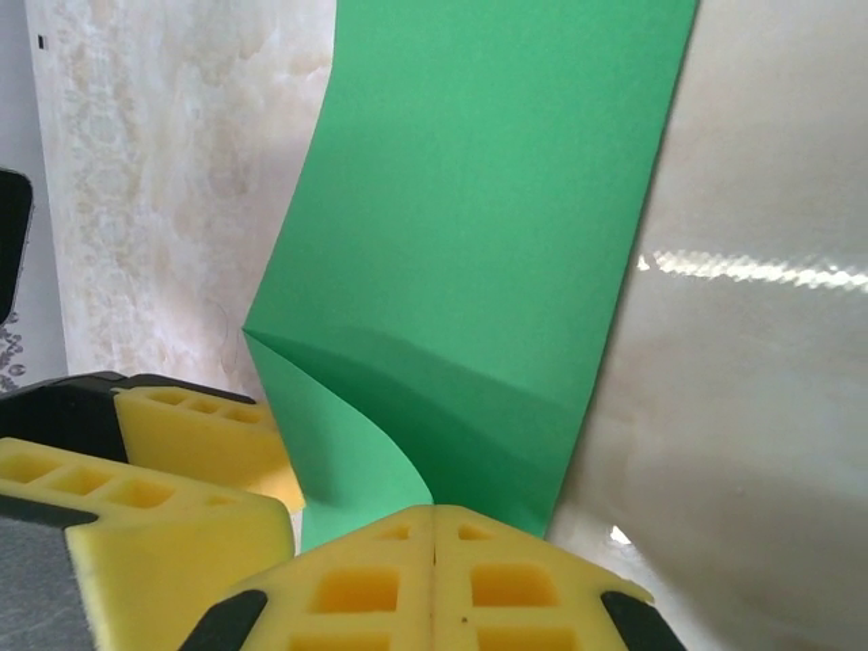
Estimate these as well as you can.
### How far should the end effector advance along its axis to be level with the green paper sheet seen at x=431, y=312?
1.6 inches along the approach axis.

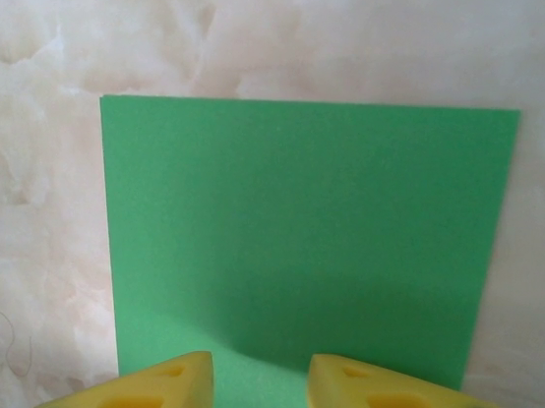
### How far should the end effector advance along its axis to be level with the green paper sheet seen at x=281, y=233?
0.4 inches along the approach axis.

